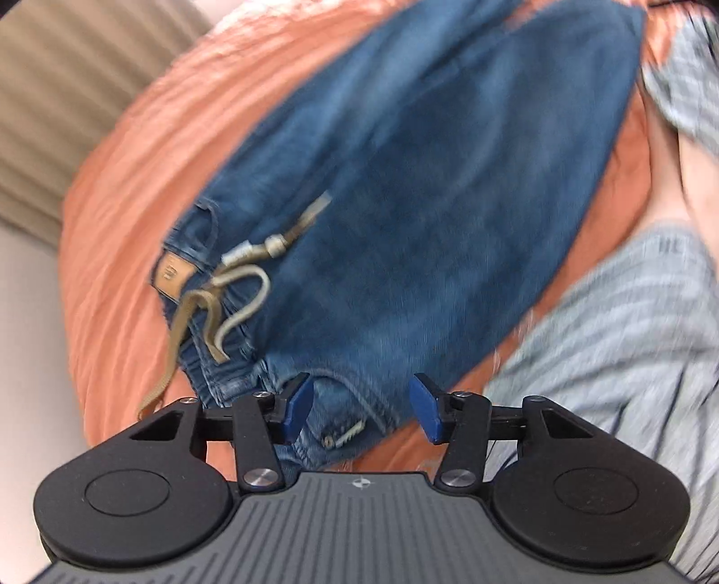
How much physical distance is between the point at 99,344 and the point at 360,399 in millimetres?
430

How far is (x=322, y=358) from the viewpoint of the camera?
260 millimetres

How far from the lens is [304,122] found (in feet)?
1.326

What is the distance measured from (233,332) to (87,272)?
0.471 metres

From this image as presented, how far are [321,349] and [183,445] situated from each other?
0.199m

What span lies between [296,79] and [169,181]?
0.266 meters

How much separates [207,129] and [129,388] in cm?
42.8

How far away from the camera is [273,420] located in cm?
9.1

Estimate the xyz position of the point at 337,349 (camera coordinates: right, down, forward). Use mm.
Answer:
(-18, 41, 260)

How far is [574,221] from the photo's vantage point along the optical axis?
238 millimetres

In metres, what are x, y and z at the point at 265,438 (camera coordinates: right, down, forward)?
(-0.023, 0.035, 0.075)

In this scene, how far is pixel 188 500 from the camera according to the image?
49mm

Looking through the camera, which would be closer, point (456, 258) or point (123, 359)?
point (456, 258)

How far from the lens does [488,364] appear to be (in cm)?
22.6

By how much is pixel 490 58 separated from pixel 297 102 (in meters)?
0.283

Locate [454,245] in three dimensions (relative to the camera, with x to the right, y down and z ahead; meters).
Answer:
(0.076, -0.042, 0.262)

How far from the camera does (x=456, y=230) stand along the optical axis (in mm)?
266

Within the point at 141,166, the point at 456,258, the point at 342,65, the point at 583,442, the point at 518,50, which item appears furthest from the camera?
the point at 141,166

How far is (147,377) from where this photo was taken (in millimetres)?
336

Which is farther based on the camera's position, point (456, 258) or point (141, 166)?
point (141, 166)

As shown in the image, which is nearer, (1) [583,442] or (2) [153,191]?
(1) [583,442]

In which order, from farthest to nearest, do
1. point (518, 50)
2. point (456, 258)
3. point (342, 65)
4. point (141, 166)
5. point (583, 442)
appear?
point (141, 166)
point (342, 65)
point (518, 50)
point (456, 258)
point (583, 442)

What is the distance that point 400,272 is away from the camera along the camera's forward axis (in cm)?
26.8
